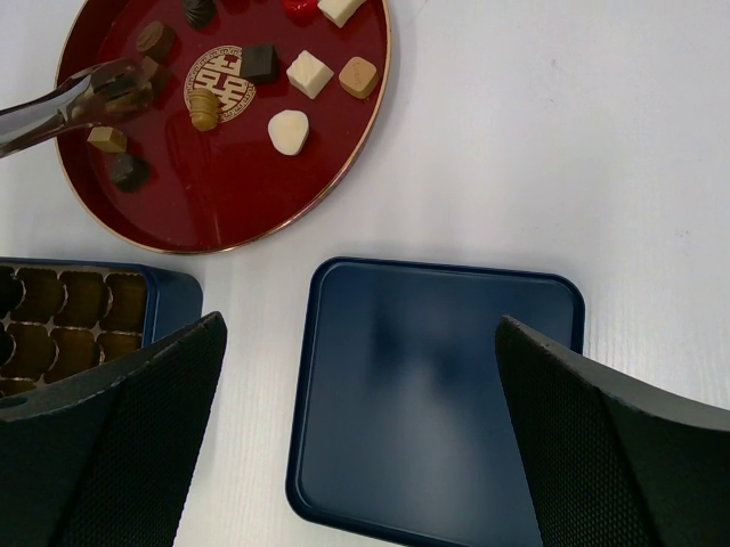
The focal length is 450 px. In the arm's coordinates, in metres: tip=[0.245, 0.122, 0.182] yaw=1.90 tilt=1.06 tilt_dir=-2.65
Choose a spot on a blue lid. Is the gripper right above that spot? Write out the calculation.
Blue lid: at (434, 388)
Spot straight below the gripper: (427, 338)
Gap right in the image ≈ 0.004 m
Gap up in the image ≈ -0.034 m
Image right, in the arm's axes = (cos(yaw), sin(yaw)) = (cos(1.90), sin(1.90)) = (-0.323, 0.946)
Image up, in the arm's axes = (-sin(yaw), cos(yaw)) = (-0.946, -0.323)
Move = gap right × image right + gap up × image up = 0.004 × (-0.323, 0.946) + (-0.034) × (-0.946, -0.323) = (0.031, 0.015) m
Goal = tip + move = (0.245, 0.122) + (0.031, 0.015) = (0.276, 0.137) m
Length of the move = √(0.031² + 0.015²) = 0.034 m
Lined up (within 0.02 m)? 0.034 ≥ 0.02, so no
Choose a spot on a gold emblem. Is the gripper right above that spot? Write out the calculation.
Gold emblem: at (222, 80)
Spot straight below the gripper: (427, 338)
Gap right in the image ≈ -0.168 m
Gap up in the image ≈ 0.215 m
Image right, in the arm's axes = (cos(yaw), sin(yaw)) = (cos(1.90), sin(1.90)) = (-0.323, 0.946)
Image up, in the arm's axes = (-sin(yaw), cos(yaw)) = (-0.946, -0.323)
Move = gap right × image right + gap up × image up = -0.168 × (-0.323, 0.946) + 0.215 × (-0.946, -0.323) = (-0.149, -0.228) m
Goal = tip + move = (0.245, 0.122) + (-0.149, -0.228) = (0.096, -0.106) m
Length of the move = √((-0.149)² + (-0.228)²) = 0.272 m
Lined up (within 0.02 m)? 0.272 ≥ 0.02, so no
